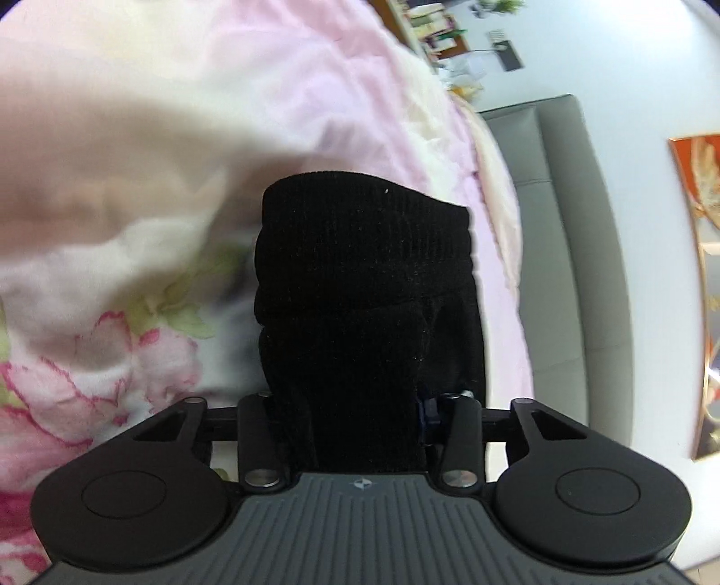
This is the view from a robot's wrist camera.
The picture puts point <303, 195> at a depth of 3.8 in.
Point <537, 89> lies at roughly 45.1 in from the camera.
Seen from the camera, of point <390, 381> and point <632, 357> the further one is point <632, 357>.
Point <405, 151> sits 11.0 in from the camera.
